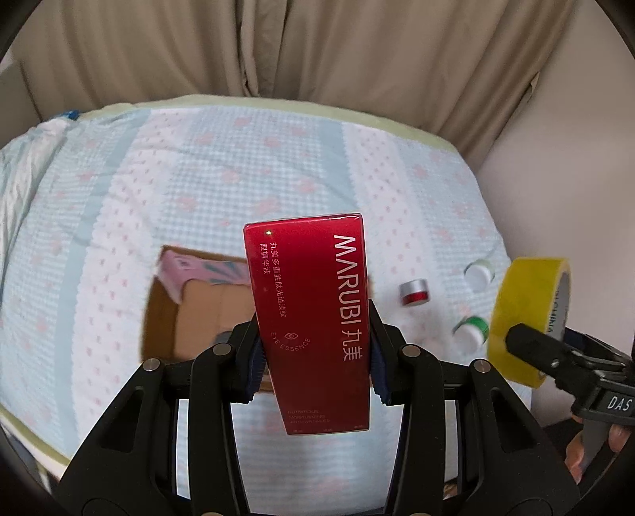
(1) How much further from the camera does the point at <348, 180> appear to be than the point at <421, 340>?
Solution: ~16.0 cm
(2) Not the pixel distance, the real one: how far is the patterned bedspread located at <237, 159> from the pink carton located at <198, 272>?
Solution: ~31.1 cm
(3) If I drew a straight line from the open cardboard box located at <190, 318> to the tall red MARUBI box located at <313, 302>, how long would it be?
Solution: ~37.5 cm
(4) what is the distance from camera to the point at <263, 126> minus the distance to the tall red MARUBI box located at <313, 302>
Solution: ~55.2 cm
(5) Estimate the camera's range to the pink carton located at <198, 272>.
Solution: ~38.9 cm
(6) How far away from the viewer does the open cardboard box located at <190, 318> sit?
Solution: ~37.1 cm
(7) From this vantage point, how far off is the patterned bedspread located at <237, 159>?
Solution: ~55.7 cm
(8) From where this photo was taken, how far away is the point at <208, 111>?
Solution: ~63.2 cm
